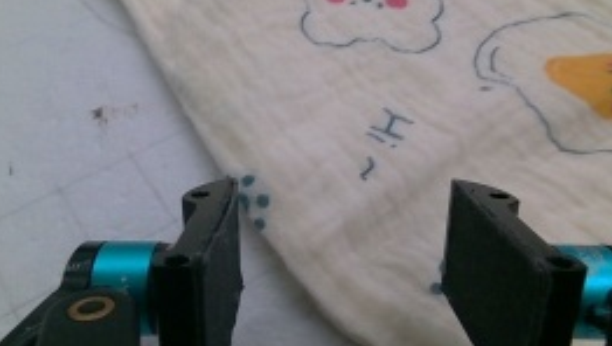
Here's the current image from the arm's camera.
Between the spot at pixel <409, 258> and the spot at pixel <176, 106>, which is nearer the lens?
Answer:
The spot at pixel <409, 258>, by the look of it.
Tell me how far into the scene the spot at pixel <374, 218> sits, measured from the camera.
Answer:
I'd say 116 mm.
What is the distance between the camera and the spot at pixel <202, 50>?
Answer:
Approximately 162 mm.
